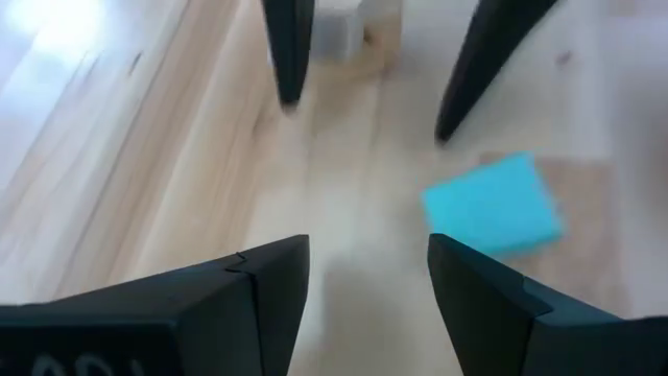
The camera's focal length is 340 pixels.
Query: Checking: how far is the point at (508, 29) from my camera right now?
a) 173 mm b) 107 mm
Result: b)
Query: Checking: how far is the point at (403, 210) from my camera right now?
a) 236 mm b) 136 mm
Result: b)
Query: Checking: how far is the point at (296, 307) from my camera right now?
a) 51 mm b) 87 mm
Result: b)
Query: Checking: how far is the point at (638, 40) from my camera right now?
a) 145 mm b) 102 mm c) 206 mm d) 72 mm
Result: a)
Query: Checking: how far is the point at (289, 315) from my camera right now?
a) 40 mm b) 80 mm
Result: b)
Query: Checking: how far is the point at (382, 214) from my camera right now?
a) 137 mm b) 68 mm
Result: a)
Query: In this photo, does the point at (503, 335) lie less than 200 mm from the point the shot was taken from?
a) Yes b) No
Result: a)
